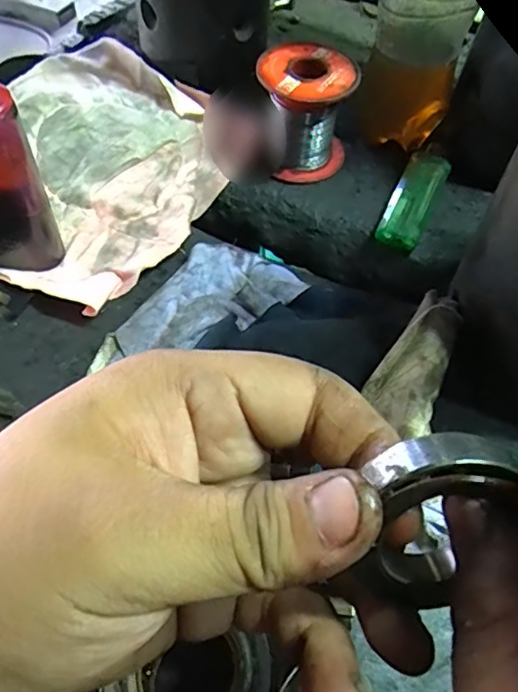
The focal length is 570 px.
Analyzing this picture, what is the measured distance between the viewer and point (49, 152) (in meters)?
0.31

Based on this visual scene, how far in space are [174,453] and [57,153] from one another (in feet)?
0.81

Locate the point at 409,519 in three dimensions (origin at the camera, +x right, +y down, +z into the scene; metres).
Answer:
(0.030, 0.035, 0.113)

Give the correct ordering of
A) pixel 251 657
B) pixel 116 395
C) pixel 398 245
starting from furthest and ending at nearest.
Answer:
pixel 398 245, pixel 251 657, pixel 116 395

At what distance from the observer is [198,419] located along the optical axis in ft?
0.40

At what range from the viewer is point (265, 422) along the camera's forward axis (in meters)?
0.13

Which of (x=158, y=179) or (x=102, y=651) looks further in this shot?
(x=158, y=179)

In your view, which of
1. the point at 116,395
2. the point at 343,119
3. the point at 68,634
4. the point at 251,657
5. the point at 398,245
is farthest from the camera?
the point at 343,119

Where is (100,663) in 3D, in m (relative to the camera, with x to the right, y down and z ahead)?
(-0.028, 0.055, 0.099)

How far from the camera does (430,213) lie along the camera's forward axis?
0.31 meters

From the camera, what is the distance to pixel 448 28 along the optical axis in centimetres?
27.6

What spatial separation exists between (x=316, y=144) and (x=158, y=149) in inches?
3.51

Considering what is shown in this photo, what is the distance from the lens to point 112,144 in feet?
1.03

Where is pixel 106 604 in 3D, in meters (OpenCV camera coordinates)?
(-0.026, 0.044, 0.096)

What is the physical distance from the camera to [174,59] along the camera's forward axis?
33.2cm

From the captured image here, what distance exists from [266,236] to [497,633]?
259 mm

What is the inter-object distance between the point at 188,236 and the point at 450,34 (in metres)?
0.16

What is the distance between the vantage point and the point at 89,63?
1.183 ft

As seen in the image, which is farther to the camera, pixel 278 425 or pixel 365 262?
pixel 365 262

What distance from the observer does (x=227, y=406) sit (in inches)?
4.86

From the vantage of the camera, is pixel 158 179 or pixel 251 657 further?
pixel 158 179

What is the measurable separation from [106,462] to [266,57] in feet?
0.85

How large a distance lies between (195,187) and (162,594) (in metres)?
0.26
